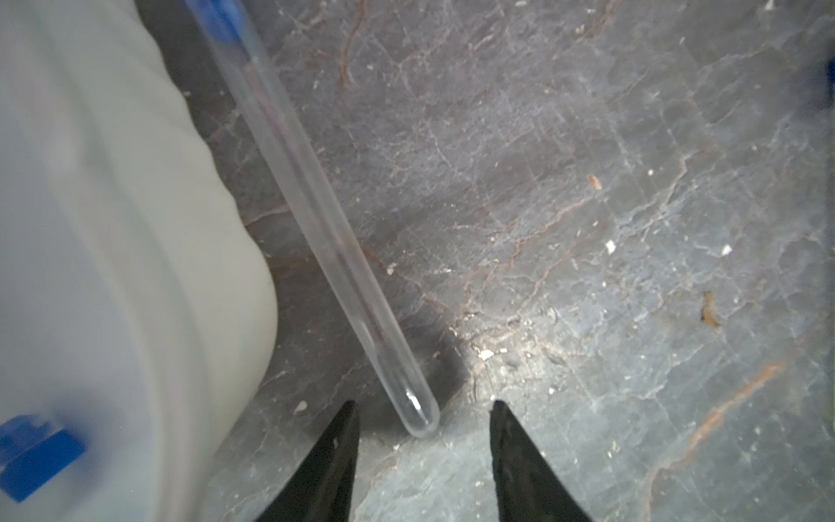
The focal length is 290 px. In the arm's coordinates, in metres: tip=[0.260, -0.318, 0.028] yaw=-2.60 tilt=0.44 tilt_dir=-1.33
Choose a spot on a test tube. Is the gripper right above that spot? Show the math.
Test tube: at (316, 216)
Spot straight below the gripper: (416, 394)
Offset right in the picture ≈ -0.035 m
Offset up in the picture ≈ 0.062 m
Picture right, in the arm's axes = (cos(yaw), sin(yaw)) = (cos(-2.60), sin(-2.60)) = (-0.857, -0.516)
Picture up, in the arm's axes = (-sin(yaw), cos(yaw)) = (0.516, -0.857)
Move = offset right · picture right + offset up · picture up = -0.035 · (-0.857, -0.516) + 0.062 · (0.516, -0.857) = (0.062, -0.035) m
New position = tip + move = (0.260, -0.318) + (0.062, -0.035) = (0.322, -0.353) m
Length of the move = √(0.062² + (-0.035)²) = 0.071 m
Lined up (within 0.02 m)? 0.071 ≥ 0.02, so no
